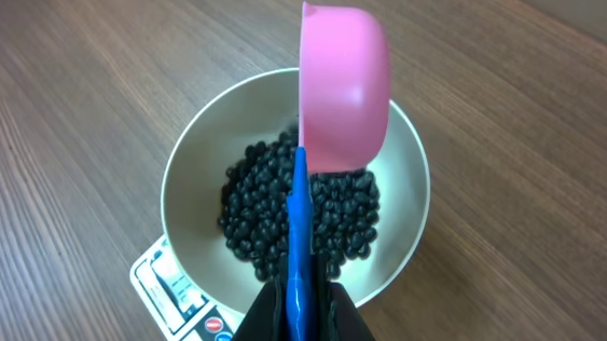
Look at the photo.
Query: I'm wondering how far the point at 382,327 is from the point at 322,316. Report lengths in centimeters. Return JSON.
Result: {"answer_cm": 21.5}
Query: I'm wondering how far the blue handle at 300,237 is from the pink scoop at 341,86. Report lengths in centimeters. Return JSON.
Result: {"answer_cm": 6.8}
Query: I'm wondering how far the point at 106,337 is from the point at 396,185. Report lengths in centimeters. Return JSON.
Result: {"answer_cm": 27.6}
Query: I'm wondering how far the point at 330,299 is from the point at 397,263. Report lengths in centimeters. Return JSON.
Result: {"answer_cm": 12.6}
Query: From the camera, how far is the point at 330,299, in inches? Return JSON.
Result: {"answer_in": 3.2}
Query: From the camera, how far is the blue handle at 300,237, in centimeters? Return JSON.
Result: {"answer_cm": 8.8}
